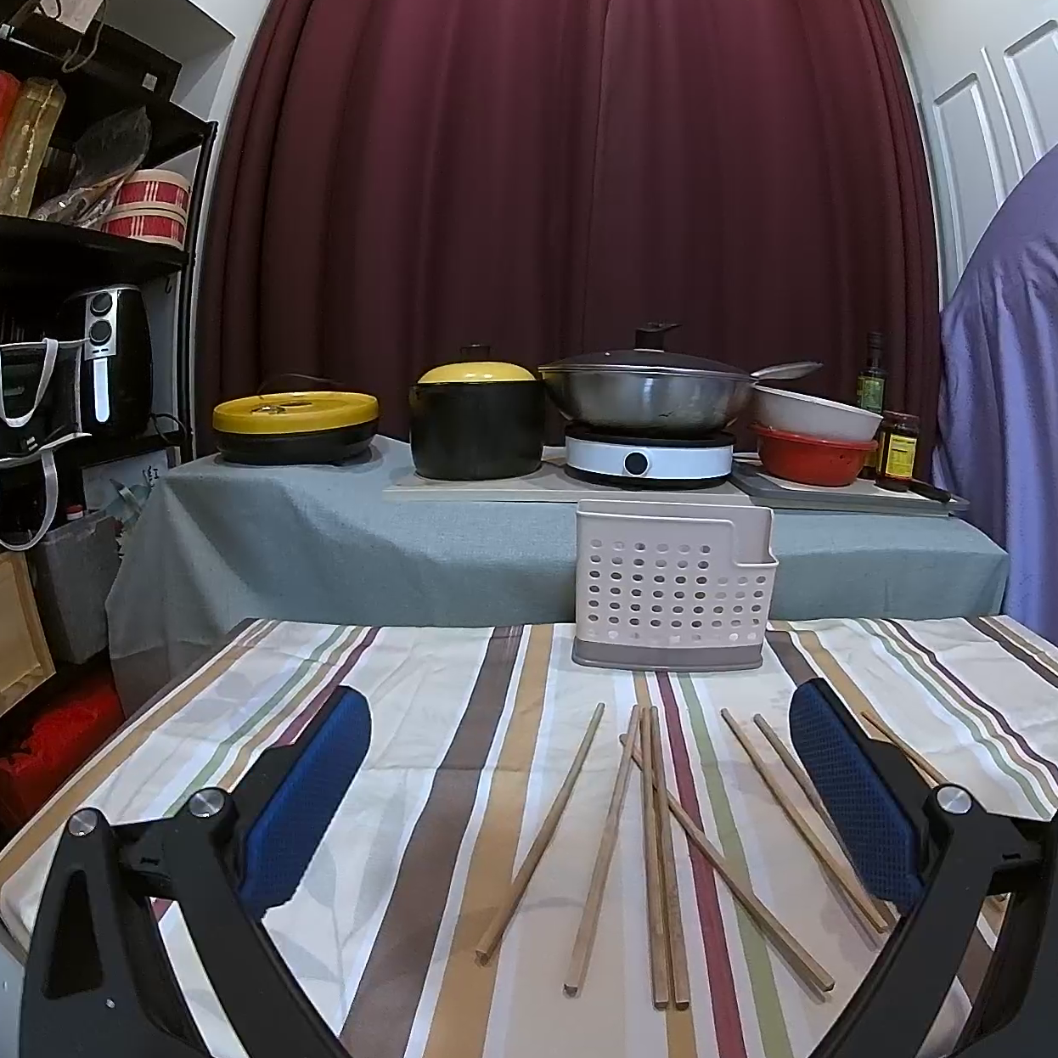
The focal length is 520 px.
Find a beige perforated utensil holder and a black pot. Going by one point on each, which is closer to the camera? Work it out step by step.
Beige perforated utensil holder: at (671, 590), depth ~ 45.4 cm
Black pot: at (478, 423), depth ~ 71.5 cm
Depths: 45.4 < 71.5
Closer: beige perforated utensil holder
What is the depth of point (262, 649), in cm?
46.6
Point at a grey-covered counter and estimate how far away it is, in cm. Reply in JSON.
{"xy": [335, 517], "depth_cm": 62.3}
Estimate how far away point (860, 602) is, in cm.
62.7
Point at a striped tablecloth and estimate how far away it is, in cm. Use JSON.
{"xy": [437, 781], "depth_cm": 31.6}
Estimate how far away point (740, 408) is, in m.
0.693
